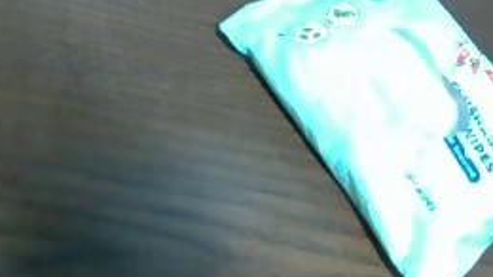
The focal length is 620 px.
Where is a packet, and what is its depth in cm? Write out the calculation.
Pixel: (444, 158)
Edge pixels: (326, 164), (481, 52)
Apparent size = sqrt((481 - 326)**2 + (164 - 52)**2) = 191 px
Real size ~ 6.5 cm
Distance from the camera = focal length * real size / apparent size = 620 * 6.5 / 191 = 21.1 cm
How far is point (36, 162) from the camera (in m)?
0.206
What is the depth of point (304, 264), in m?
0.214
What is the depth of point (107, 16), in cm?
23.5
